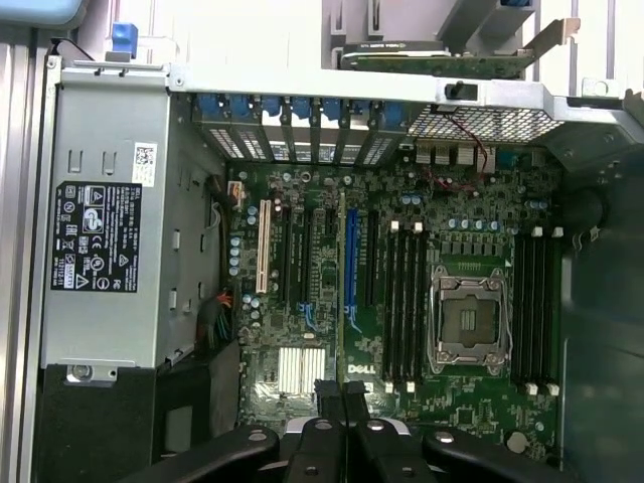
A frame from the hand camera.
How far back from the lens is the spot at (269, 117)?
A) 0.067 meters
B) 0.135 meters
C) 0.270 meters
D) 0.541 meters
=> C)
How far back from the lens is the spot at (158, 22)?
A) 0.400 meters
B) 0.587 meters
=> A)
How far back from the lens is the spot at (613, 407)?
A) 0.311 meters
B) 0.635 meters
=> A)
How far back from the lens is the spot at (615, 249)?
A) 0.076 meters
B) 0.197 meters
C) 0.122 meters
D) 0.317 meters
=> D)
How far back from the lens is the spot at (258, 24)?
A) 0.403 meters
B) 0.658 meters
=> A)
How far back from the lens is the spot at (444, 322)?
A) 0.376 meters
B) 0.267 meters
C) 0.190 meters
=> A)
